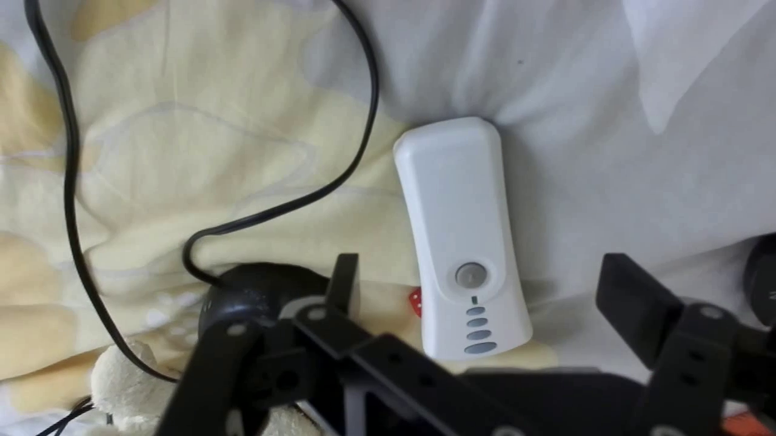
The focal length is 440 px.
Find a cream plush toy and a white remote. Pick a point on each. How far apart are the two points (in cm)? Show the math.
Cream plush toy: pixel (130, 395), depth ≈ 29.0 cm
White remote: pixel (475, 323), depth ≈ 22.8 cm
Gap in the image plane ≈ 22.2 cm
Depth gap = 29.0 - 22.8 = 6.2 cm
Distance = √(gap in the image plane² + depth gap²) = √(22.2² + 6.2²) = 23.0 cm
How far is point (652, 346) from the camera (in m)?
0.13
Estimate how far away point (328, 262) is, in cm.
24.3
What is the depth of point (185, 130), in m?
0.22
